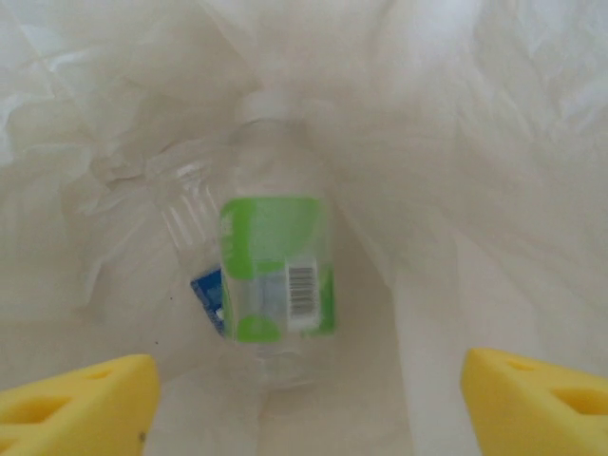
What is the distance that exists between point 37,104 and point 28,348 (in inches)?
5.25

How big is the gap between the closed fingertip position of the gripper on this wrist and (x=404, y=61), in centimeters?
11.1

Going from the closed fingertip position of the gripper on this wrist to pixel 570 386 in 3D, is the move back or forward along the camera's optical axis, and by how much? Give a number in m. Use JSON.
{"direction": "back", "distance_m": 0.023}

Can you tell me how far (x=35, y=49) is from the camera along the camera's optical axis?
0.444 ft

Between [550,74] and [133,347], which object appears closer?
[550,74]

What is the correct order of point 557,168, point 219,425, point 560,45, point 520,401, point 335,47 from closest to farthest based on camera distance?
1. point 520,401
2. point 560,45
3. point 557,168
4. point 335,47
5. point 219,425

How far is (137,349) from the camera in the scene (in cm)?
24.6

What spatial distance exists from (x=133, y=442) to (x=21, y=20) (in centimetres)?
13.6

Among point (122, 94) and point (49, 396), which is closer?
point (49, 396)

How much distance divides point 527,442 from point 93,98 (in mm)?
206

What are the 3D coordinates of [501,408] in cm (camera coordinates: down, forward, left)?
(3.8, 7.7, -4.1)

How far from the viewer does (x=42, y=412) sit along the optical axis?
0.072 m

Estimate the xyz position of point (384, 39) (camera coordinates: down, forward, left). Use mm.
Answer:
(-68, 133, -28)

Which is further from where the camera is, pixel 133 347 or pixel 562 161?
pixel 133 347

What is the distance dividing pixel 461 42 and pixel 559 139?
4.2cm

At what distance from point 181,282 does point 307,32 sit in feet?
0.584

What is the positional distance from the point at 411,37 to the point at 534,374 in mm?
108

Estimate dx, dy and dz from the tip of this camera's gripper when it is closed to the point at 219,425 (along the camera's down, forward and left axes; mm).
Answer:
(92, 145, 56)

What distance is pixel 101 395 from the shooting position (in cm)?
7.0

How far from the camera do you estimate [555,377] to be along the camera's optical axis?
0.072 metres

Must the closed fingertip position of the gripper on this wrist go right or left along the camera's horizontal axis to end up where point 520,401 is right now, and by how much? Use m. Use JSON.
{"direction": "right", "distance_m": 0.040}

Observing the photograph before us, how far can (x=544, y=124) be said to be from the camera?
112 millimetres

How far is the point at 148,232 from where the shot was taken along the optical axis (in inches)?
9.76

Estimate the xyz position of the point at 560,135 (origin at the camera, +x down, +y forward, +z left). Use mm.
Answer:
(-28, 111, -77)

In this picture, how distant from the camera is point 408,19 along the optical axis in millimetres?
121

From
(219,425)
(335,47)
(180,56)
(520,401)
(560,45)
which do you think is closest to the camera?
(520,401)

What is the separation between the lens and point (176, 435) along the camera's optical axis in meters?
0.238
